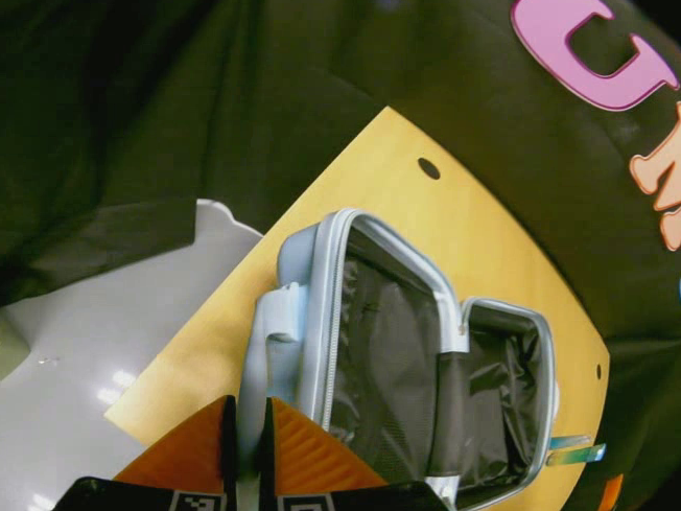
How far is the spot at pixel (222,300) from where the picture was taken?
Roughly 28.4 centimetres from the viewpoint.
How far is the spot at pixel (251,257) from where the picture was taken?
Roughly 32.3 centimetres from the viewpoint.
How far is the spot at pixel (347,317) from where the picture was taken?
Roughly 28.7 centimetres from the viewpoint.
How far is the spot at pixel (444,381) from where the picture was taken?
Roughly 31.3 centimetres from the viewpoint.
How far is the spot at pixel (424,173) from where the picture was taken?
Roughly 60.1 centimetres from the viewpoint.
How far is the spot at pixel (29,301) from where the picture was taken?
Roughly 63.7 centimetres from the viewpoint.
